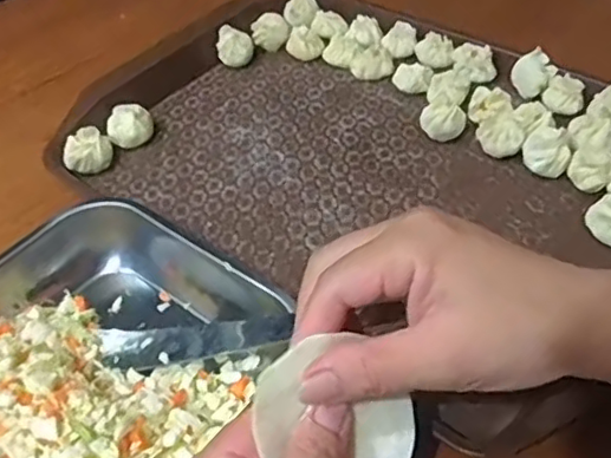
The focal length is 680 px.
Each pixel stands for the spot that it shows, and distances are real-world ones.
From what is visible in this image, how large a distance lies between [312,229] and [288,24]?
23.2 cm

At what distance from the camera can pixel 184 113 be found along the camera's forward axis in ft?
1.742

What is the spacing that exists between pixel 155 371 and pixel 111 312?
6.0cm

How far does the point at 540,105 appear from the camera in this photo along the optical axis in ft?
1.541

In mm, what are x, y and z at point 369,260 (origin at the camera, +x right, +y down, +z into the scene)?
(24, 12, 257)

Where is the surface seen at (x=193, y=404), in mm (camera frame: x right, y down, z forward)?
(-56, 88, 346)

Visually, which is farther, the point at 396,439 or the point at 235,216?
the point at 235,216

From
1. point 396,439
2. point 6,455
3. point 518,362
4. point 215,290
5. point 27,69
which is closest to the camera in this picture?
point 518,362

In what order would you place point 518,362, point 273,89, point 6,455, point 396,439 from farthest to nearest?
point 273,89, point 6,455, point 396,439, point 518,362

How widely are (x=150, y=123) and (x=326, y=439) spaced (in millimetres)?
319

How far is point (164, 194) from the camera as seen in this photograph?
46.7 cm

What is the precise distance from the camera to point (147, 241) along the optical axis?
40.6cm

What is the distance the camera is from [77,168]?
48.4 centimetres

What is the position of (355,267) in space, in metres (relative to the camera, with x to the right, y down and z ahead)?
(0.019, 0.014, 0.259)

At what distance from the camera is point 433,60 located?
531 mm

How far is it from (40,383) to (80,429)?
3.5 cm

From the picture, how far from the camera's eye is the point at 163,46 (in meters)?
0.556

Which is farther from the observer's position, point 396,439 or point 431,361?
point 396,439

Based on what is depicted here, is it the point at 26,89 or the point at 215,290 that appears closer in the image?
the point at 215,290

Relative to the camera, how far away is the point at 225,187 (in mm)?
464

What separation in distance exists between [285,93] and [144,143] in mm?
115

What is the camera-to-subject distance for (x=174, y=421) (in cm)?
33.2

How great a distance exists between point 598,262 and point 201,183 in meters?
0.261
